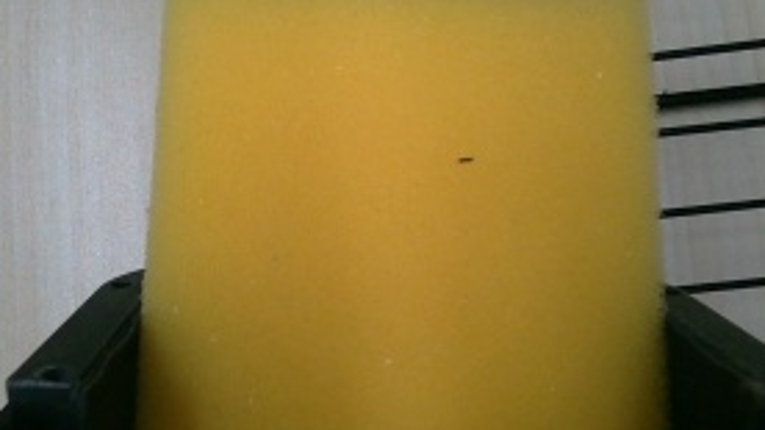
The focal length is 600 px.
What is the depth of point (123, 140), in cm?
17.7
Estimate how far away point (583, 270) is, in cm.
7.7
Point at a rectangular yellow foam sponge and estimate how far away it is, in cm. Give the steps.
Location: (400, 287)
Endpoints: (145, 282), (661, 282)
Span in pixels = 661 - 145 = 516 px
Real span ≈ 6.7 cm
Depth = focal length * real span / span in pixels = 600 * 6.7 / 516 = 7.8 cm
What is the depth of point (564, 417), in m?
0.075
